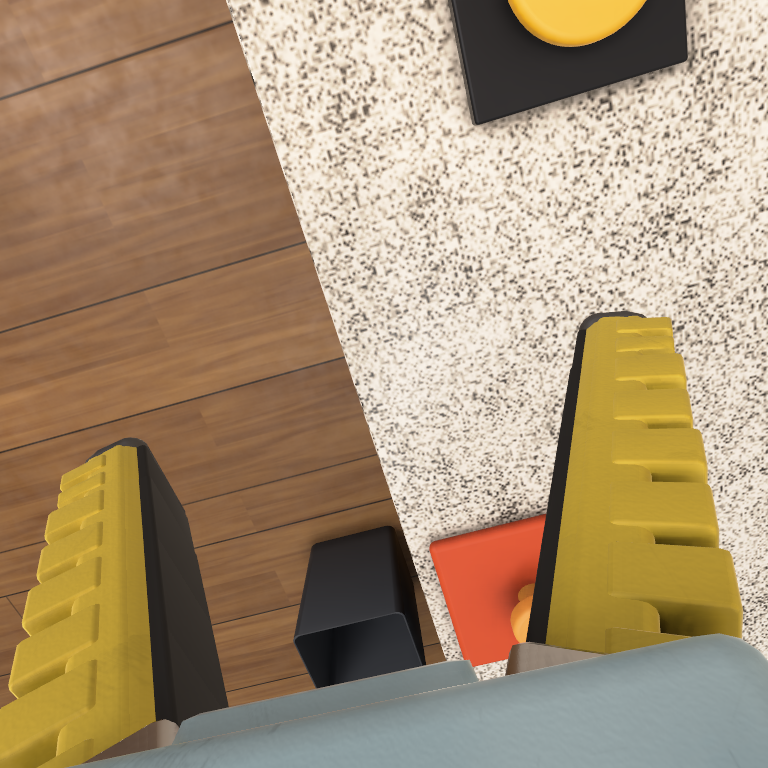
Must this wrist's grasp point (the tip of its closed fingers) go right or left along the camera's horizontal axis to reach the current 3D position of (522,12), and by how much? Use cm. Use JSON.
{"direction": "right", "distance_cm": 6.5}

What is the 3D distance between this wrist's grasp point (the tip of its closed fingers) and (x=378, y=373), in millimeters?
210

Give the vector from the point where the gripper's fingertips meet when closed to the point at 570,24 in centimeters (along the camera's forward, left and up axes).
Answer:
(10.4, -8.7, 17.0)

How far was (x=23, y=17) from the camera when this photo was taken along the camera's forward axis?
1016 millimetres

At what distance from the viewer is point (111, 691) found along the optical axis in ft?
0.23

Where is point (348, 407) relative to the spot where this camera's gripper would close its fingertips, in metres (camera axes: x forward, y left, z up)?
(1.218, 0.084, -0.047)

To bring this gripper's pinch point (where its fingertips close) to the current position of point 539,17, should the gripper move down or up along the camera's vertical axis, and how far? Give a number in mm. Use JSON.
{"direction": "up", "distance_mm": 172}

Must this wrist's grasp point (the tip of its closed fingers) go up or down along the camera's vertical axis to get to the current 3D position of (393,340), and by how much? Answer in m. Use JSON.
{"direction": "up", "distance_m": 0.038}

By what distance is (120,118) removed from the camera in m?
1.09

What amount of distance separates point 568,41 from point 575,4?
14 mm

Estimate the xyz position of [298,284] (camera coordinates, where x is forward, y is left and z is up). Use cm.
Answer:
(123.1, 19.2, 22.3)

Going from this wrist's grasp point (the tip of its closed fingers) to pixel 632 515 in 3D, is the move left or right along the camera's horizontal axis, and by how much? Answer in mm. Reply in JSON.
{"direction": "right", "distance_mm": 36}

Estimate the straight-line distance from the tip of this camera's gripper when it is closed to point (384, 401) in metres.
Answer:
0.22

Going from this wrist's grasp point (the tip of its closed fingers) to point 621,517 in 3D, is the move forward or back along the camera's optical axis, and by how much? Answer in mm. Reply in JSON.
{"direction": "back", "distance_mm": 68}

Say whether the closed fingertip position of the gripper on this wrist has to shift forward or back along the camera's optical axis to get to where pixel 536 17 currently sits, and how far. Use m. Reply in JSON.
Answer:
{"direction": "forward", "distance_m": 0.103}

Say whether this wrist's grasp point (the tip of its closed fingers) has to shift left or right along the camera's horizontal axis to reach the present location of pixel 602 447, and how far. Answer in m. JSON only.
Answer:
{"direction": "right", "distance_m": 0.038}

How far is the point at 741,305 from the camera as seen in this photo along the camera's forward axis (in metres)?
0.34

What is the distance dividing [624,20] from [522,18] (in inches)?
1.78

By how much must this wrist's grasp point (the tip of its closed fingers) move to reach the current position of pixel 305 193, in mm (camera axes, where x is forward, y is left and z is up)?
(165, 39, 116)

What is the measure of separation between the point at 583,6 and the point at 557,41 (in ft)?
0.05
